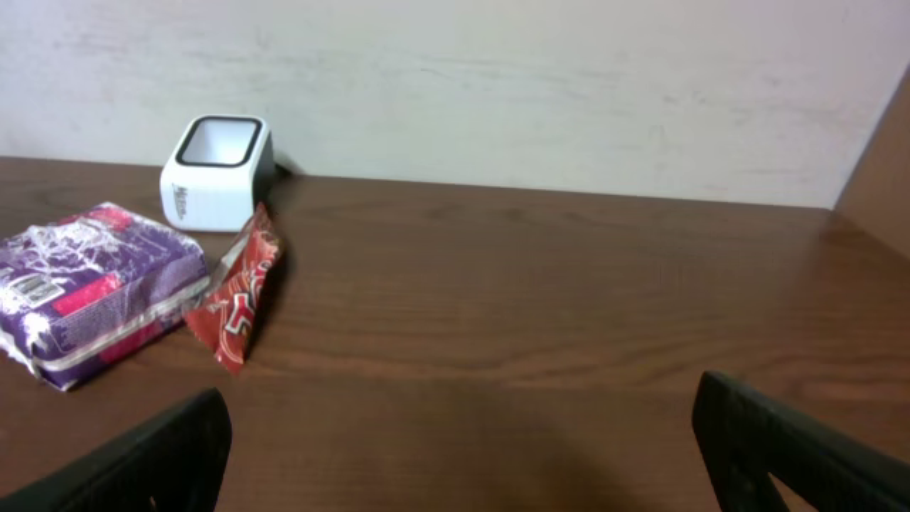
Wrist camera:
[request] Give me the fingertip distance to the snack packet seen at (219, 320).
[reply] 27.3 cm
[request] Quick one: is the purple packet seen at (103, 272) leftward of the tool tip? Answer yes or no.
[reply] Yes
